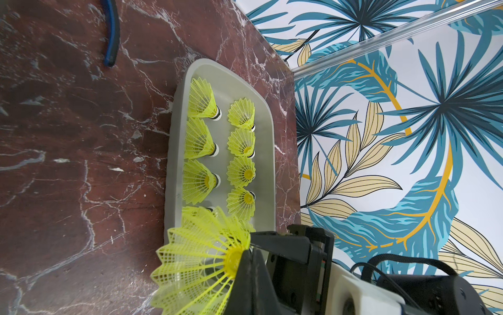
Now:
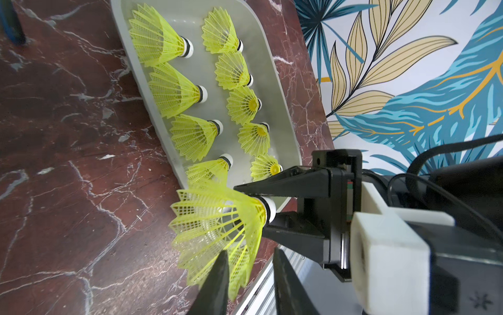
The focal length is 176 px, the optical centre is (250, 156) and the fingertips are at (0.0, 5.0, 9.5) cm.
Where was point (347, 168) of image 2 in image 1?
[322, 247]
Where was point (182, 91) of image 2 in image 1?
[205, 143]
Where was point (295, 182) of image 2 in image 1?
[281, 240]
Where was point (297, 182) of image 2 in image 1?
[283, 240]
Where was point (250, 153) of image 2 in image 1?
[233, 215]
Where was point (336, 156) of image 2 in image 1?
[313, 234]
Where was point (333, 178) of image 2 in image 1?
[312, 249]
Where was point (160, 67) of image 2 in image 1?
[194, 120]
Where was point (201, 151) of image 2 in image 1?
[195, 196]
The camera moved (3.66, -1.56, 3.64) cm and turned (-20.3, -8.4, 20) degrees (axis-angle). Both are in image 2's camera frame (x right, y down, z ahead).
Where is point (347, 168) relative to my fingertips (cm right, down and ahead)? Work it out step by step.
In image 1: (322, 247)
Lens distortion: small, but non-square pixels can throw off triangulation
Depth ≈ 14.4 cm
Right of the camera = (x - centre x) × depth / focal length = (347 - 250) × 14.4 / 176 = 7.9 cm
Down from the camera = (y - centre y) × depth / focal length = (168 - 156) × 14.4 / 176 = 1.0 cm
Offset = (right, down, depth) - fingertips = (7.9, 1.0, 14.4) - (0.0, 5.0, 9.5) = (7.9, -4.0, 4.9) cm
Between the fingers? no
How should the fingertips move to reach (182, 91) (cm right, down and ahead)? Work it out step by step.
In image 1: (205, 143)
Lens distortion: small
With the camera's turn undone = (205, 143) rotated by (20.3, 8.4, -20) degrees = (216, 92)
Shift in x = 216 - 182 = 34 px
Pixels from centre = 216 - 250 = -34 px
Depth = (focal length × move right - pixels from centre × move ahead) / shift = (176 × 3.66 - (-34) × 3.64) / 34 = (644.16 - (-123.76)) / 34 = 767.92 / 34 = 22.6 cm
Right of the camera ≈ -8.8 cm
Down from the camera ≈ -7.8 cm
Offset = (right, down, depth) - fingertips = (-8.8, -7.8, 22.6) - (0.0, 5.0, 9.5) = (-8.8, -12.8, 13.1) cm
Between the fingers? no
